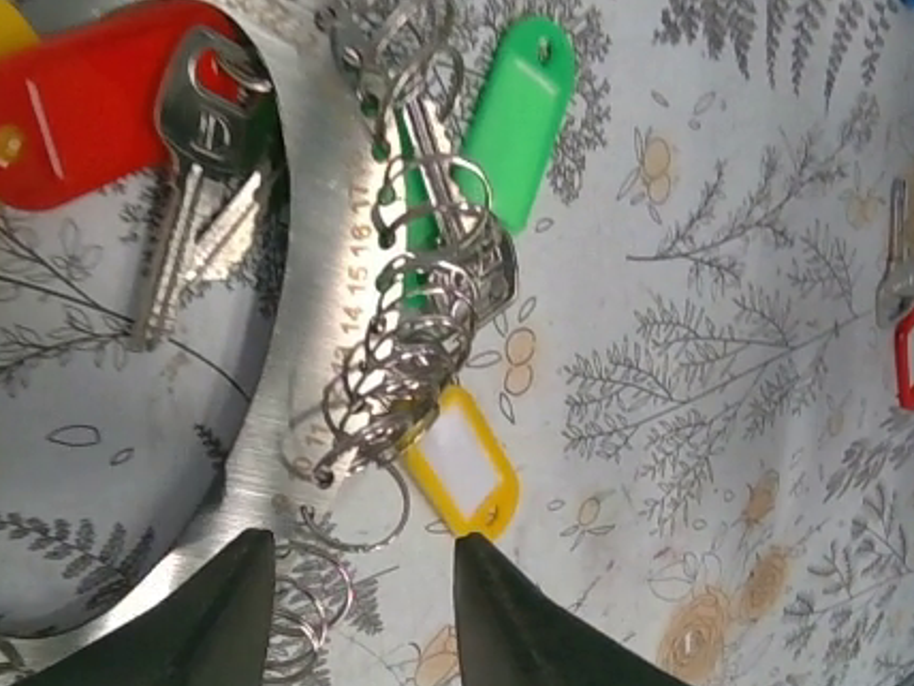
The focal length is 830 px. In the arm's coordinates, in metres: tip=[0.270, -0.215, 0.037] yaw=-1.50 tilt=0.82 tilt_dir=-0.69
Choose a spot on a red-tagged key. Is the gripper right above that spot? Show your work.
Red-tagged key: at (58, 118)
Where the gripper would land: (284, 498)
Offset right in the picture ≈ -0.040 m
Offset up in the picture ≈ 0.070 m
Picture right, in the arm's axes = (cos(yaw), sin(yaw)) = (cos(-1.50), sin(-1.50)) = (0.071, -0.997)
Picture up, in the arm's axes = (-sin(yaw), cos(yaw)) = (0.997, 0.071)
Move = offset right × picture right + offset up × picture up = -0.040 × (0.071, -0.997) + 0.070 × (0.997, 0.071) = (0.067, 0.045) m
New position = tip + move = (0.270, -0.215) + (0.067, 0.045) = (0.337, -0.170) m
Distance to move = √(0.067² + 0.045²) = 0.081 m
Lined up (within 0.02 m)? 0.081 ≥ 0.02, so no
